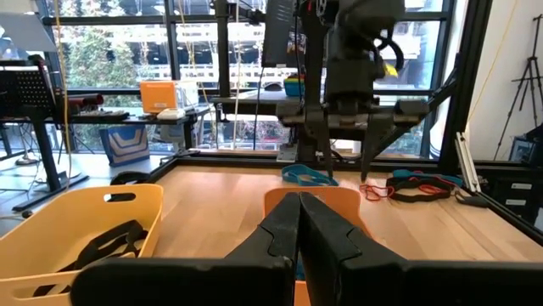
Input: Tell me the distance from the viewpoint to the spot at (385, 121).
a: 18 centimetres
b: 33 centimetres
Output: b
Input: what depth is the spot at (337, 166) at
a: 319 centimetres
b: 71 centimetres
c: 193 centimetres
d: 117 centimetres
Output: b
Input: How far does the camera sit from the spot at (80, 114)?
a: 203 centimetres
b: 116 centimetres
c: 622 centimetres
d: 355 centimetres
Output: a
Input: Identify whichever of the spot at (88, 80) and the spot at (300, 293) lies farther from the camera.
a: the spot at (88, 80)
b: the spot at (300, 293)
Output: a
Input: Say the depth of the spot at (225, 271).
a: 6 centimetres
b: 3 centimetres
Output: b
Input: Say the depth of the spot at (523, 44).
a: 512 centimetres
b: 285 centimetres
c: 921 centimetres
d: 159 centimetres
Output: b
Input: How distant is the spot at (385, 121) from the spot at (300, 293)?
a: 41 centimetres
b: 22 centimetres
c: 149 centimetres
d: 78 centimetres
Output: b
